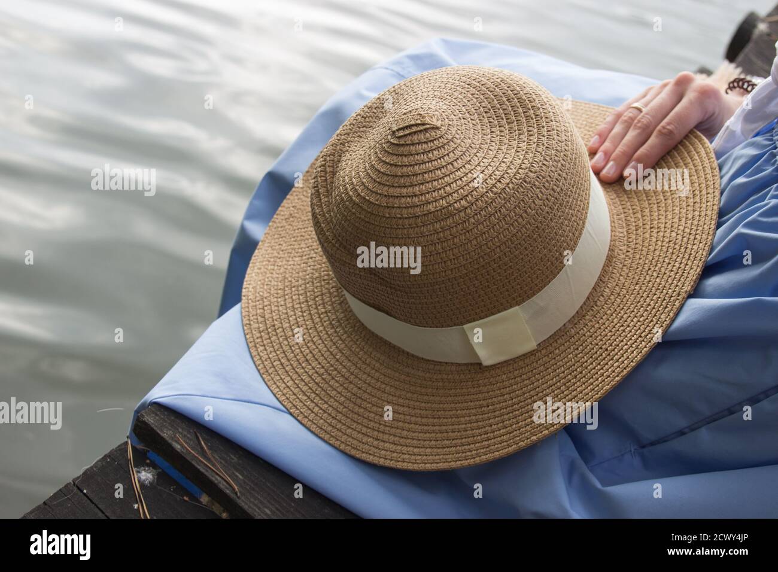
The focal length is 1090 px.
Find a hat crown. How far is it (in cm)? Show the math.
Pixel: (453, 194)
Edge pixels: (324, 253), (579, 139)
Size in the image = sqrt((579 - 324)^2 + (253 - 139)^2) = 279 px
Real size: about 18.3 cm
Depth = focal length * real size / size in the image = 1090 * 18.3 / 279 = 71.5 cm
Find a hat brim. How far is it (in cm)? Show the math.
Pixel: (471, 393)
Edge pixels: (273, 389), (701, 264)
Size in the image = sqrt((701 - 273)^2 + (389 - 264)^2) = 446 px
Real size: about 30.9 cm
Depth = focal length * real size / size in the image = 1090 * 30.9 / 446 = 75.5 cm
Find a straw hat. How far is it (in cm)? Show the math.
Pixel: (468, 272)
Edge pixels: (254, 358), (713, 167)
Size in the image = sqrt((713 - 254)^2 + (358 - 167)^2) = 497 px
Real size: about 33.6 cm
Depth = focal length * real size / size in the image = 1090 * 33.6 / 497 = 73.7 cm
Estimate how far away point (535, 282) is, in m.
0.717
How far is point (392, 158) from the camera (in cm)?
71.9
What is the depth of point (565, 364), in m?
0.728
